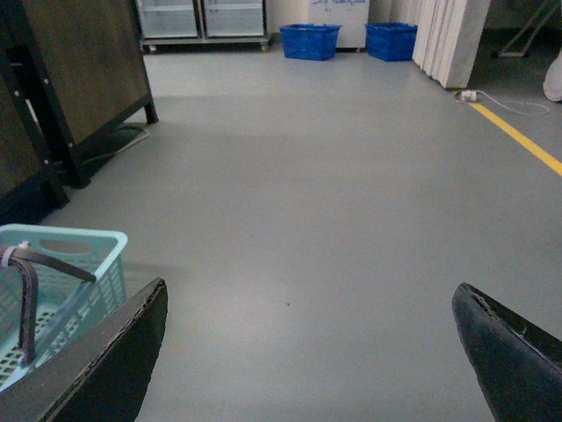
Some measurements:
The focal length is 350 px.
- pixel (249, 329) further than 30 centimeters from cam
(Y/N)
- Y.
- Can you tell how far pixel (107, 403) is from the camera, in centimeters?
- 7.1 centimeters.
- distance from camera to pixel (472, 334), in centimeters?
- 9.1 centimeters.
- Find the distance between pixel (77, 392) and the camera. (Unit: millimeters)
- 63 millimeters.
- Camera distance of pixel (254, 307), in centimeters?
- 78.1 centimeters.
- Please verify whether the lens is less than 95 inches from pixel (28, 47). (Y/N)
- Y.
